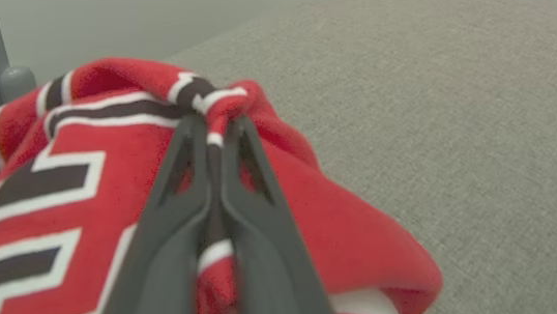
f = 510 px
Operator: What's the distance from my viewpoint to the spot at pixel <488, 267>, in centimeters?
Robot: roughly 23.7 centimeters
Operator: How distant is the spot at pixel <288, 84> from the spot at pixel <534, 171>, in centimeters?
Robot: roughly 15.0 centimeters
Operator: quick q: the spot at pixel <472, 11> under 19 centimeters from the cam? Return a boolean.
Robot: false
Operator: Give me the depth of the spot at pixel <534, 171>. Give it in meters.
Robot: roughly 0.287 meters
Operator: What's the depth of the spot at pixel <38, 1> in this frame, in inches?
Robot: roughly 20.4 inches
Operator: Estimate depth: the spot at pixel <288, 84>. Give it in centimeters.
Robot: roughly 33.8 centimeters
